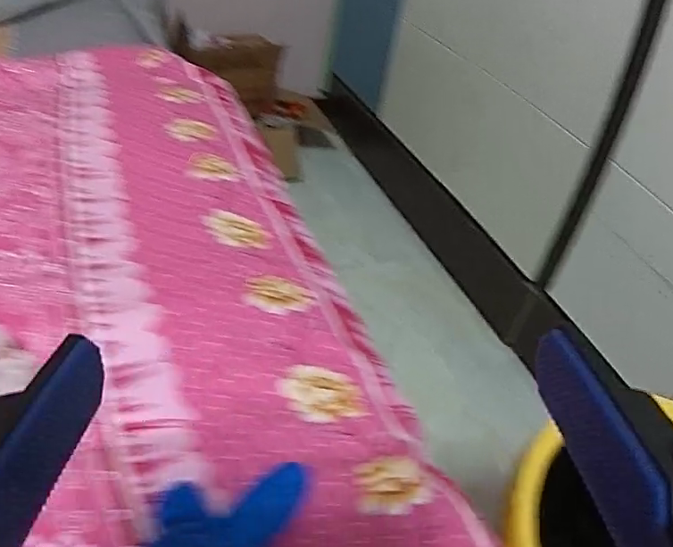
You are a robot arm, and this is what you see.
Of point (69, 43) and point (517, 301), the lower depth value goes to point (69, 43).
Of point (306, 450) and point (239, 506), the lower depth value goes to point (239, 506).
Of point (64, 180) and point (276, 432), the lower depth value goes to point (276, 432).
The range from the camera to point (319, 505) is 11.3 in.
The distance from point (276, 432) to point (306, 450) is 0.8 in.
